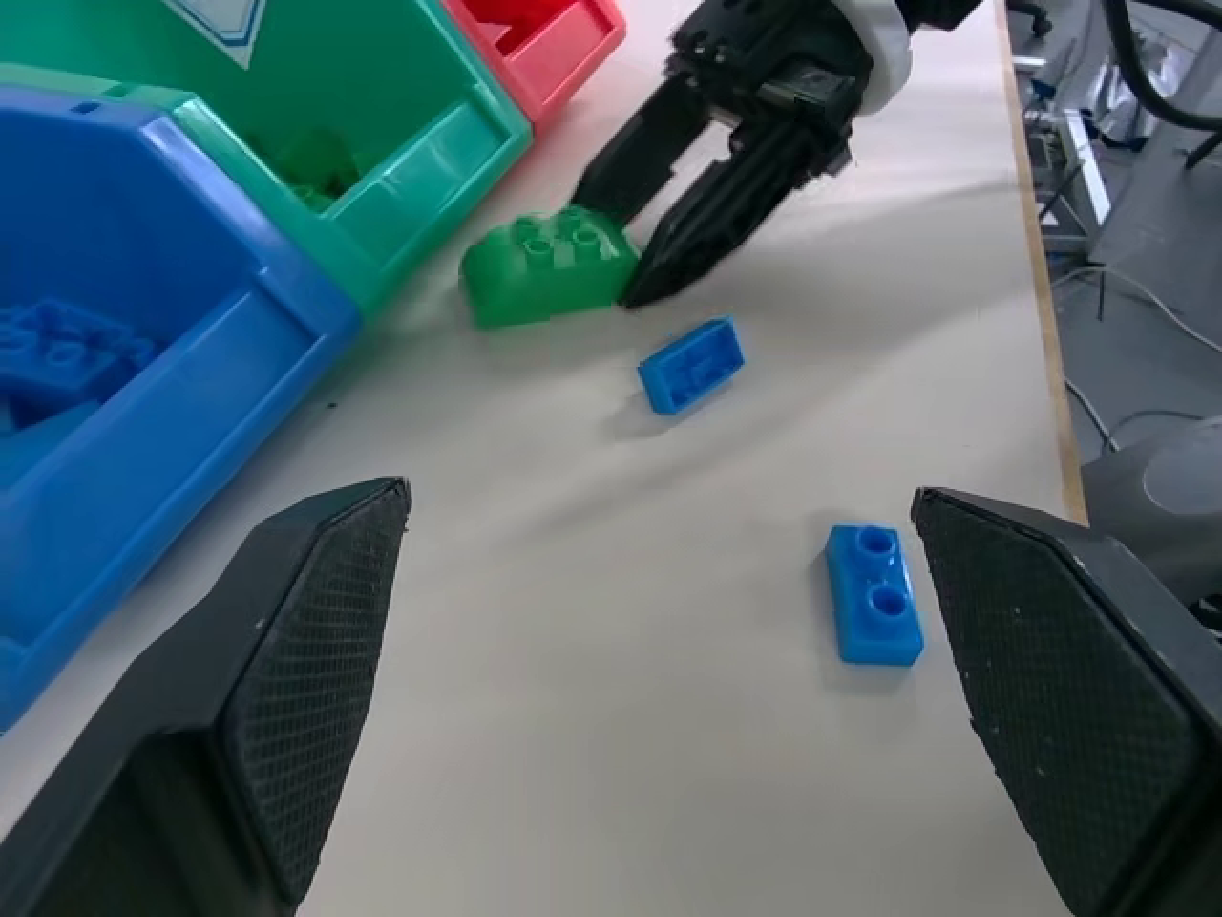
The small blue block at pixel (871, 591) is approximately 1.7 cm in width.
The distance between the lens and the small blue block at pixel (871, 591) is 16.5 cm.
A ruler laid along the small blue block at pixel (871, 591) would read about 3.2 cm.
